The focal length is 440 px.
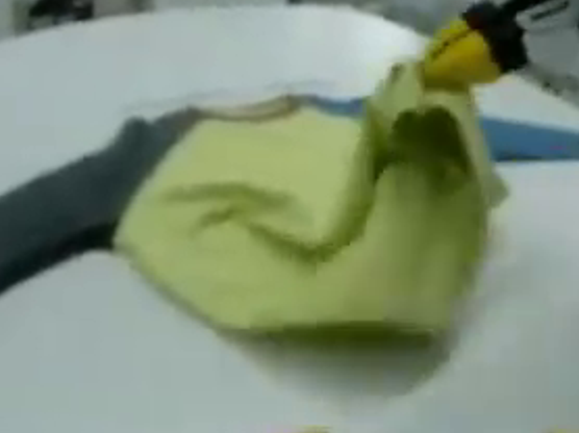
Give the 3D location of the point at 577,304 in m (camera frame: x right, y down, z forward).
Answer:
(0.200, 0.062, 0.259)

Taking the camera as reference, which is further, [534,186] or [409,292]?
[534,186]

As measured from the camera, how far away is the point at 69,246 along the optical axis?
0.27m

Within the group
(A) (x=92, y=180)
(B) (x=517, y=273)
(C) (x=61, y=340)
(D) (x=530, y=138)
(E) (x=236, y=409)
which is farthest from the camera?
(D) (x=530, y=138)

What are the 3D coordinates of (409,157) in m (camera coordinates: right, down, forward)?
(0.068, -0.035, 0.246)

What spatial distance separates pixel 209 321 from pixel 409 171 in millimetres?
139

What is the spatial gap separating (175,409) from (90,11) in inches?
198.64

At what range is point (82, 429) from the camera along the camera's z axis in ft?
0.58

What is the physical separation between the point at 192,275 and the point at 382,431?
0.14 m

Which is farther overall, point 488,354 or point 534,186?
point 534,186

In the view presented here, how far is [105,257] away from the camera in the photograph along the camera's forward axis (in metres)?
0.27

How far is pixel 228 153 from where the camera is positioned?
1.239 ft

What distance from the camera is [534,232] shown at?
0.33 meters

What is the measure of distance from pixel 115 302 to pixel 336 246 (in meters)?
0.14

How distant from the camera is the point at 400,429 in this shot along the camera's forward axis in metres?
0.19

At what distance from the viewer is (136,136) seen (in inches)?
15.42

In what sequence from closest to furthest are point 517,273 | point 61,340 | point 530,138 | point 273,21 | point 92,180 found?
point 61,340, point 517,273, point 92,180, point 530,138, point 273,21

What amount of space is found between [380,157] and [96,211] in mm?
203

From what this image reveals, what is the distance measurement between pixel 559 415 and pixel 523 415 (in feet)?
0.07

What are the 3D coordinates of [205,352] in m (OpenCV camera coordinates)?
(-0.047, 0.068, 0.220)

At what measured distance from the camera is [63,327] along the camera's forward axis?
22.5cm

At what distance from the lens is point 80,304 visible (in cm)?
23.9

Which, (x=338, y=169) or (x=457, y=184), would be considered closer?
(x=457, y=184)
